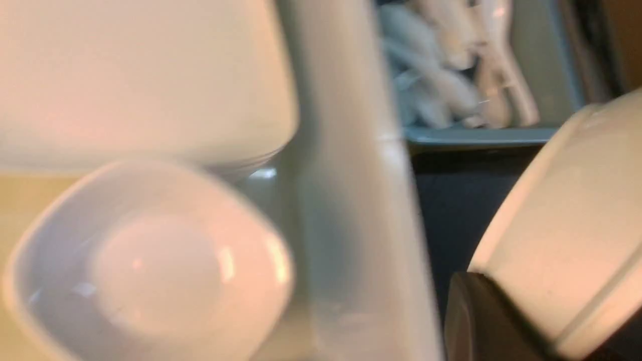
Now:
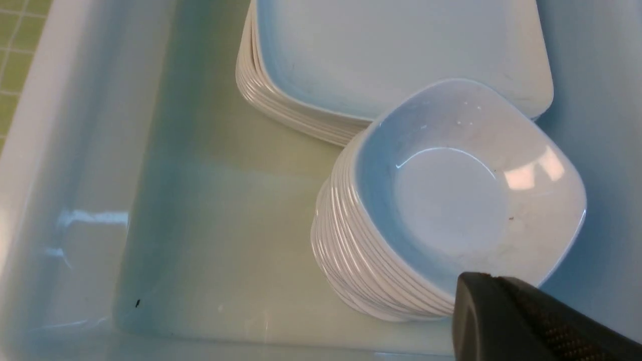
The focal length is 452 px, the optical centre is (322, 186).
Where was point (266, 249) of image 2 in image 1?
out of view
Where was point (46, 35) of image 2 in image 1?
out of view
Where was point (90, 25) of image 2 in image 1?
out of view
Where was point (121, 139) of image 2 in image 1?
out of view
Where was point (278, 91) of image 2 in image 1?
out of view
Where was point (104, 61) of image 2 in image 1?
out of view
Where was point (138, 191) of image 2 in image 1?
out of view
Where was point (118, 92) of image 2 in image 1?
out of view
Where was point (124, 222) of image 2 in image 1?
out of view
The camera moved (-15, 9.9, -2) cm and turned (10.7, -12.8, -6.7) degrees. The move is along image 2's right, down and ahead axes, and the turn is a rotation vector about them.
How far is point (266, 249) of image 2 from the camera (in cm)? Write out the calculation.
Same point in image 1: out of view, so can't triangulate
Depth by eye ≈ 38.0 cm
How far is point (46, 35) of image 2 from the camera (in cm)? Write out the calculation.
Same point in image 1: out of view, so can't triangulate
Depth by eye ≈ 24.3 cm
